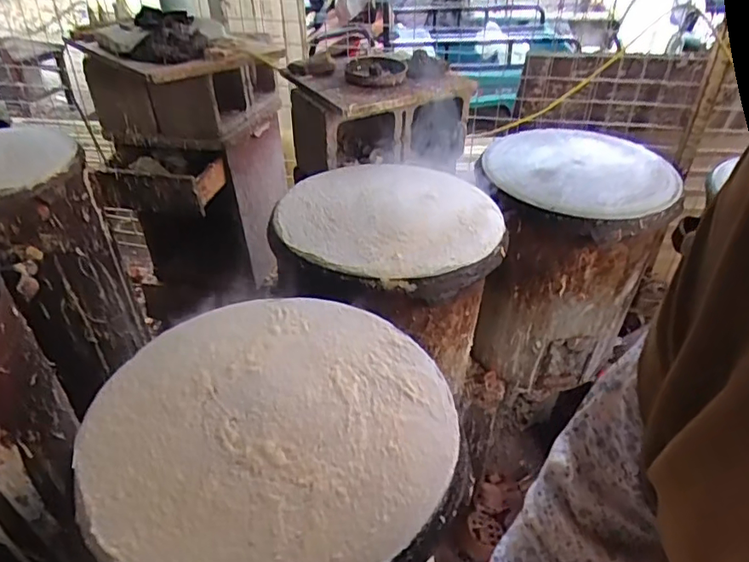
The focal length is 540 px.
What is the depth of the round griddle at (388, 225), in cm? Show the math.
Endpoints: (268, 231), (508, 236)
Physical size ~ 40.2 cm
Apparent size = sqrt((508 - 268)**2 + (236 - 231)**2) = 240 px
Depth = focal length * physical size / apparent size = 540 * 40.2 / 240 = 90.5 cm
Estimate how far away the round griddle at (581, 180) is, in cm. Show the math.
Endpoints: (481, 157), (683, 190)
Physical size ~ 42.4 cm
Apparent size = sqrt((683 - 481)**2 + (190 - 157)**2) = 205 px
Depth = focal length * physical size / apparent size = 540 * 42.4 / 205 = 111.7 cm
